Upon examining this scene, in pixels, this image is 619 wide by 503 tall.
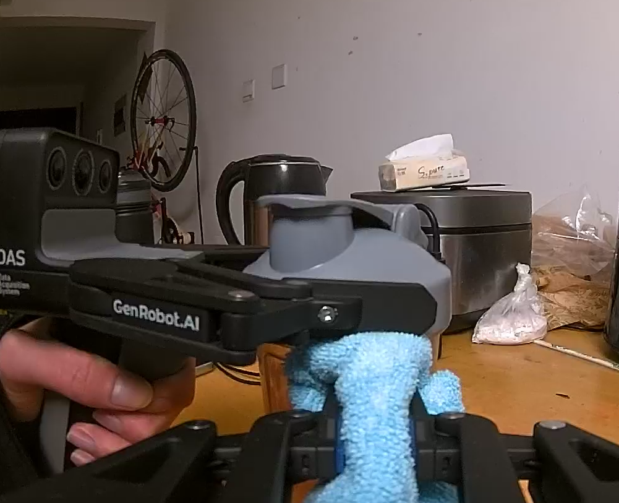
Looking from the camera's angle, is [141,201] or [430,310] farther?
[141,201]

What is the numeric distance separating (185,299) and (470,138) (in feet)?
3.606

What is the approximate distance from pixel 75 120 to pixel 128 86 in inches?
55.62

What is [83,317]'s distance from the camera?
5.52 inches

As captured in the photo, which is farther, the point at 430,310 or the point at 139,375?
the point at 139,375

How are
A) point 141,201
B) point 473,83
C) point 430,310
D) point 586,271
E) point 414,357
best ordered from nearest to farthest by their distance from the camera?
point 414,357
point 430,310
point 141,201
point 586,271
point 473,83

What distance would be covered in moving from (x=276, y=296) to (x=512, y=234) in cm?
58.2

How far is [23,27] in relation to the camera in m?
2.368

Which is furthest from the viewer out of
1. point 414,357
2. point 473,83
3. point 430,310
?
point 473,83

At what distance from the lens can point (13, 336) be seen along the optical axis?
177mm

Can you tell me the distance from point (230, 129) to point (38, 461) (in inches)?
76.98

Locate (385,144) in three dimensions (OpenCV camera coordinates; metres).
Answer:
(0.217, -0.315, 1.314)

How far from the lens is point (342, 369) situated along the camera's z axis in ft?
0.393

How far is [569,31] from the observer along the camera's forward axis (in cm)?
83.1

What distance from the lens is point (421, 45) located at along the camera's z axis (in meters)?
1.168

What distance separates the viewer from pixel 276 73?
67.54 inches

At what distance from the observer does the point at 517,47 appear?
94.3 centimetres

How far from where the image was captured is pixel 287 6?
163.2 centimetres

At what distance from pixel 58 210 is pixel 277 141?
5.317 feet

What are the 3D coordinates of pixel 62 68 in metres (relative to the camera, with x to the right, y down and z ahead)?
(-2.127, -1.552, 3.286)

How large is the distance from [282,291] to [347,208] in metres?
0.053

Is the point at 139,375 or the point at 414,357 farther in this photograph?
the point at 139,375

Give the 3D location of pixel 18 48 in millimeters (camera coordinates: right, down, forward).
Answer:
(-2194, -1512, 2669)
